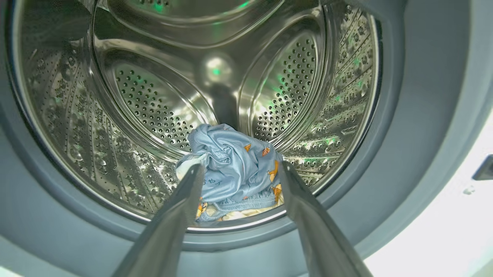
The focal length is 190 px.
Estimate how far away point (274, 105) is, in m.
0.453
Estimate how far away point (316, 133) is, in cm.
40.8
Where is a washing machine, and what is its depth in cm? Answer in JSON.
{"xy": [297, 49], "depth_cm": 40.6}
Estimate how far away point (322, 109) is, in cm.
40.9
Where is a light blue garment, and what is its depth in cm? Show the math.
Pixel: (238, 166)
Endpoints: (215, 202), (244, 134)
Size in the image = √((244 − 215)² + (202 − 134)²) = 74 px
Physical size ≈ 11.0 cm
Depth = focal length × physical size / size in the image = 190 × 11.0 / 74 = 28.2 cm
